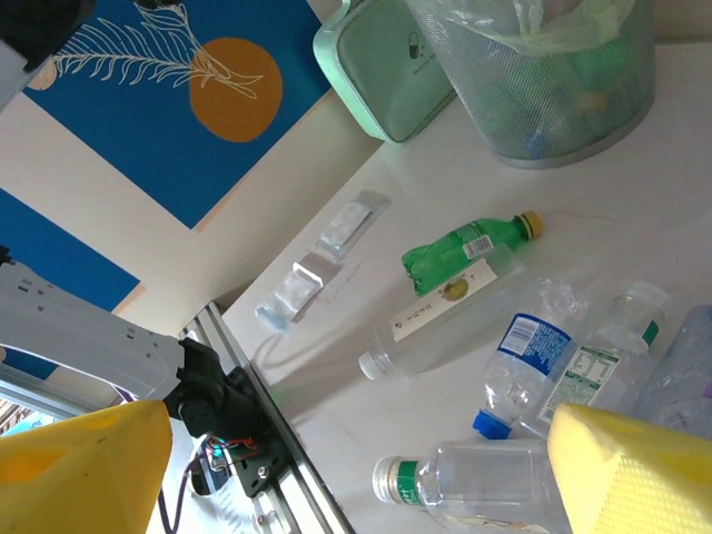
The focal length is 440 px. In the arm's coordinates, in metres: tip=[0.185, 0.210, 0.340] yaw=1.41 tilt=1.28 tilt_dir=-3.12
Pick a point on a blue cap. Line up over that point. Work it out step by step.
Blue cap: at (487, 425)
Spot straight below the gripper: below the image
Error right in the image ~ -0.049 m
Error up in the image ~ 0.121 m
Image right, in the arm's axes = (cos(yaw), sin(yaw)) = (cos(1.41), sin(1.41)) = (0.160, 0.987)
Image up, in the arm's axes = (-sin(yaw), cos(yaw)) = (-0.987, 0.160)
Move = error right * image right + error up * image up = -0.049 * (0.160, 0.987) + 0.121 * (-0.987, 0.160) = (-0.127, -0.029) m
Goal = tip + move = (0.185, 0.210) + (-0.127, -0.029) = (0.058, 0.181) m
Distance to move = sqrt((-0.127)**2 + (-0.029)**2) = 0.130 m
Lined up already (within 0.02 m)? 0.130 >= 0.02, so no
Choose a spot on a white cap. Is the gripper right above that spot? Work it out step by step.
White cap: at (643, 292)
Spot straight below the gripper: below the image
Error right in the image ~ 0.106 m
Error up in the image ~ 0.196 m
Image right, in the arm's axes = (cos(yaw), sin(yaw)) = (cos(1.41), sin(1.41)) = (0.160, 0.987)
Image up, in the arm's axes = (-sin(yaw), cos(yaw)) = (-0.987, 0.160)
Move = error right * image right + error up * image up = 0.106 * (0.160, 0.987) + 0.196 * (-0.987, 0.160) = (-0.176, 0.136) m
Goal = tip + move = (0.185, 0.210) + (-0.176, 0.136) = (0.009, 0.346) m
Distance to move = sqrt((-0.176)**2 + 0.136**2) = 0.222 m
Lined up (within 0.02 m)? 0.222 >= 0.02, so no
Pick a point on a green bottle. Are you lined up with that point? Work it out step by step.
Green bottle: at (434, 264)
Spot straight below the gripper: below the image
Error right in the image ~ -0.064 m
Error up in the image ~ 0.302 m
Image right, in the arm's axes = (cos(yaw), sin(yaw)) = (cos(1.41), sin(1.41)) = (0.160, 0.987)
Image up, in the arm's axes = (-sin(yaw), cos(yaw)) = (-0.987, 0.160)
Move = error right * image right + error up * image up = -0.064 * (0.160, 0.987) + 0.302 * (-0.987, 0.160) = (-0.308, -0.015) m
Goal = tip + move = (0.185, 0.210) + (-0.308, -0.015) = (-0.123, 0.195) m
Distance to move = sqrt((-0.308)**2 + (-0.015)**2) = 0.308 m
Lined up (within 0.02 m)? 0.308 >= 0.02, so no
